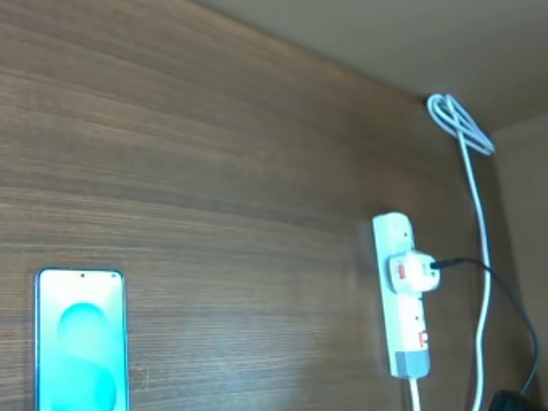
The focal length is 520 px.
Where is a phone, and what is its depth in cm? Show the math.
Pixel: (81, 374)
Endpoints: (34, 372), (126, 372)
Size in the image = 126 - 34 = 92 px
Physical size ~ 6.8 cm
Distance from the camera = focal length * physical size / size in the image = 520 * 6.8 / 92 = 38.4 cm
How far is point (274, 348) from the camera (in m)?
0.52
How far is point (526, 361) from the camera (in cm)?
86.2
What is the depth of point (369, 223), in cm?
66.7
